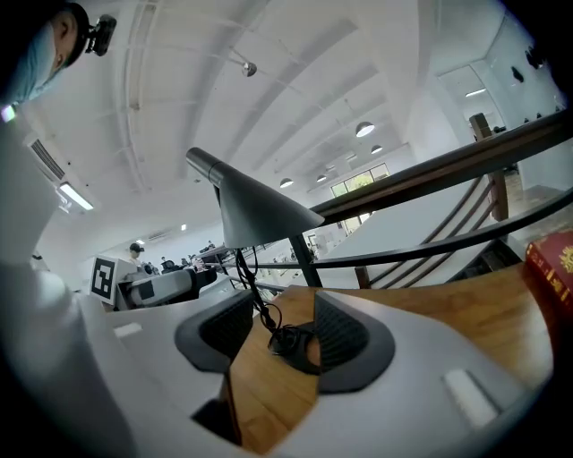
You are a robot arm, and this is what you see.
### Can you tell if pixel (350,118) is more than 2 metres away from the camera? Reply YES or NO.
YES

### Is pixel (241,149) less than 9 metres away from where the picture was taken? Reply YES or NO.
YES

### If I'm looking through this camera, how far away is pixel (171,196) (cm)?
400.0 centimetres

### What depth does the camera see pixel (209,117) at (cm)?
248.4 centimetres

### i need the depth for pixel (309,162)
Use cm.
640.7 centimetres

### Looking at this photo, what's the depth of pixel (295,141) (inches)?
187.7 inches

